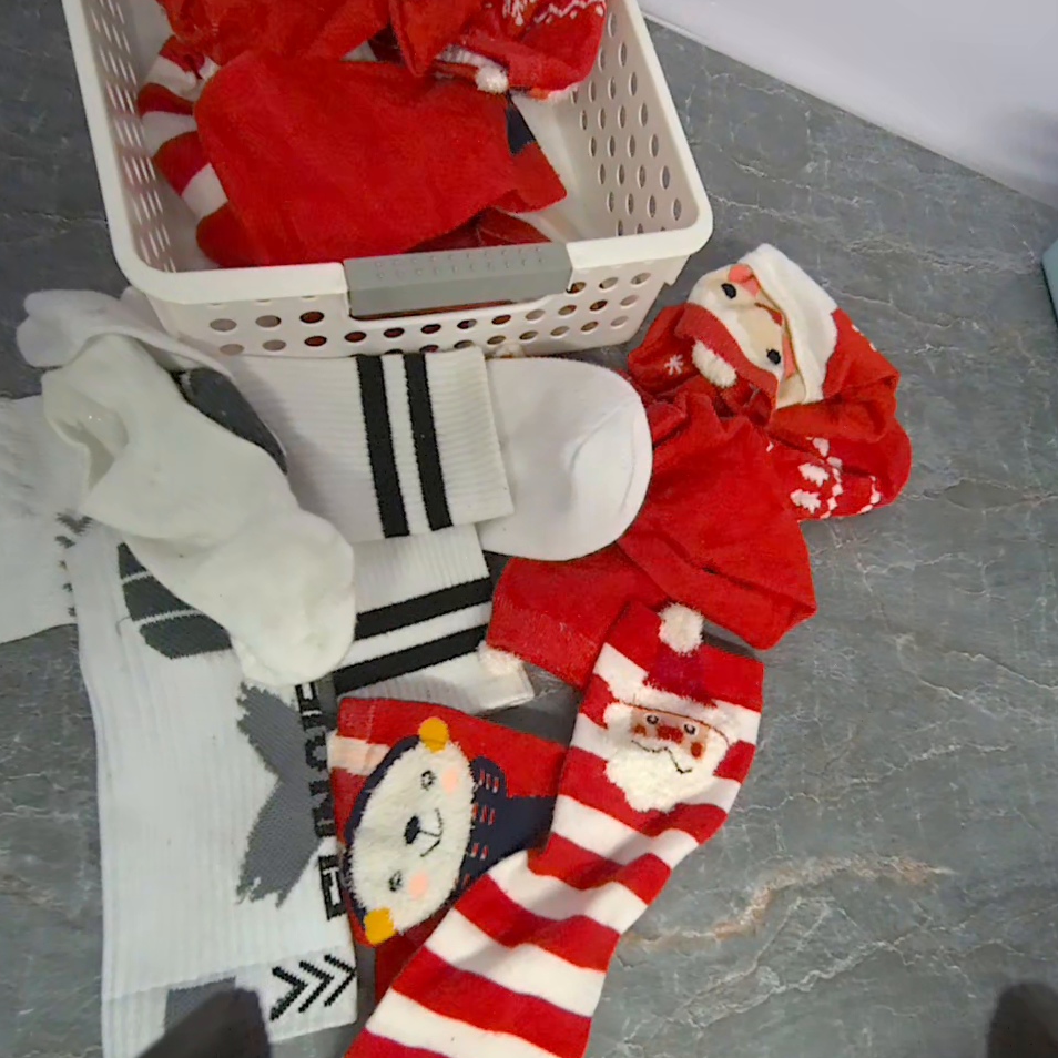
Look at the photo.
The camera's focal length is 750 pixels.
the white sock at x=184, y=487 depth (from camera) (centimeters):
25.5
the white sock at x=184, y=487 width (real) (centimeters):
5.5
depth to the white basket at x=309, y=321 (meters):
0.274
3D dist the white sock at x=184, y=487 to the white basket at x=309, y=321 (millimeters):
72
